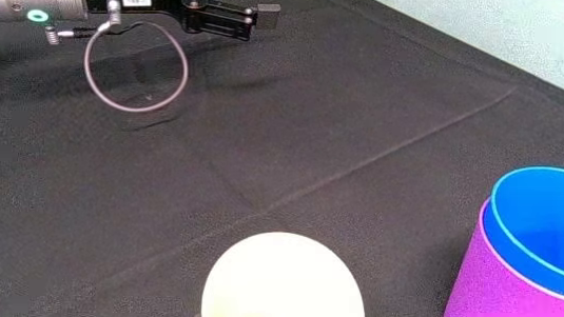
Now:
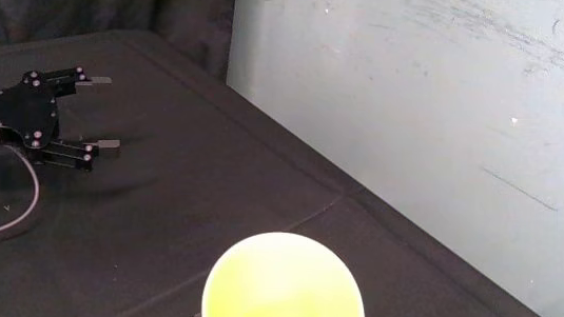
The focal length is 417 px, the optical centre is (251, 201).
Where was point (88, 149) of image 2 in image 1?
[247, 12]
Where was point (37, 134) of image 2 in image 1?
out of view
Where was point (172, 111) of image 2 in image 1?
[299, 12]
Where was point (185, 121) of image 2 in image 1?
[315, 21]
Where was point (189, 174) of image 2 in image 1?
[332, 67]
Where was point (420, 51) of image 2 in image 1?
out of view
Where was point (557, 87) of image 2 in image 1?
out of view
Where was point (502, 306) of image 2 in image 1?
out of view
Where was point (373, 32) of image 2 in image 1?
out of view
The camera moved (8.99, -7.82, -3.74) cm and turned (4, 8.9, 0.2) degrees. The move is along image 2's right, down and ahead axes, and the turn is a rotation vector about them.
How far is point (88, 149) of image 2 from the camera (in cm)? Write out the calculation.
Same point in image 1: (247, 12)
Lens distortion: small
Corrected for the turn = (247, 12) rotated by (-4, -8.9, -0.2) degrees = (182, 44)
Shift in y = 44 - 149 = -105 px
Pixels from centre = 44 - 201 = -157 px
Depth = (focal length * move down - pixels from centre * move ahead) / shift = (417 * (-7.82) - (-157) * (-3.74)) / (-105) = (-3260.94 - 587.18) / (-105) = -3848.12 / (-105) = 36.6 cm
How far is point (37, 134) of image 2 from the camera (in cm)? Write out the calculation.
Same point in image 1: out of view, so can't triangulate
Depth by eye: about 35.1 cm
